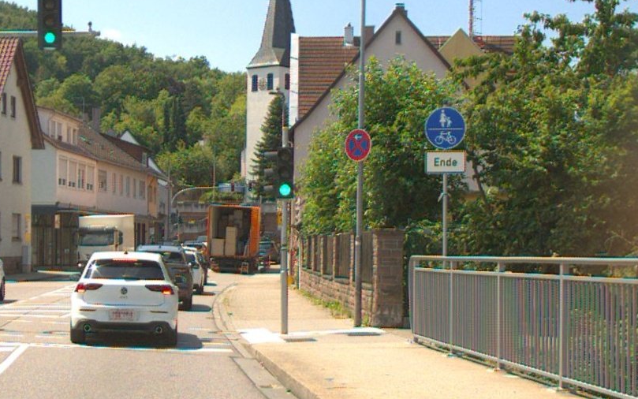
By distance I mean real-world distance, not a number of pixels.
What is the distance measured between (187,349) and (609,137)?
8.65 m

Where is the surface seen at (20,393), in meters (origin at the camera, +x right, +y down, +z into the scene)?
(-3.13, 1.95, 13.11)

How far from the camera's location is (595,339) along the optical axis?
12.6m

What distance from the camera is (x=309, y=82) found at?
7949 cm

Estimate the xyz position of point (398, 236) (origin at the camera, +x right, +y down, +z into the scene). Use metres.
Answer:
(1.48, 0.67, 24.35)

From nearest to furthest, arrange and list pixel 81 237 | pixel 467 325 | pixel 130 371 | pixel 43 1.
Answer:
pixel 130 371 < pixel 467 325 < pixel 43 1 < pixel 81 237

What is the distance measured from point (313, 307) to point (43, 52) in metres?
11.4

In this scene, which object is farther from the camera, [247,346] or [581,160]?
[581,160]

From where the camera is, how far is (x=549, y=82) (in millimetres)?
26340

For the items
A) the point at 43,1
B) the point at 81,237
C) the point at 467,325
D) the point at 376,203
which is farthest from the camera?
the point at 81,237

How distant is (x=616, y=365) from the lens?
12.2 m

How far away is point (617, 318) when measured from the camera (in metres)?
12.1

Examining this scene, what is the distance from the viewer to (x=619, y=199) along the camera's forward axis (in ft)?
75.7

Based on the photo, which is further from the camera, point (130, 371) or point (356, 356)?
point (356, 356)

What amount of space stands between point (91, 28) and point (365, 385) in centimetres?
1191

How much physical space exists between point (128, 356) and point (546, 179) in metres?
9.18

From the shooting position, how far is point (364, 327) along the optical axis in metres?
23.8

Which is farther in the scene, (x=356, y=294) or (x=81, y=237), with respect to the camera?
(x=81, y=237)

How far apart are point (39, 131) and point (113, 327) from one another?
51421 mm

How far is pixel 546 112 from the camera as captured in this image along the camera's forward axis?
947 inches

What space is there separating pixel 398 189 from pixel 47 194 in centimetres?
5160

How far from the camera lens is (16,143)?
66330mm

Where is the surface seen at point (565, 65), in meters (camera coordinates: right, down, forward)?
(5.05, -2.64, 27.43)
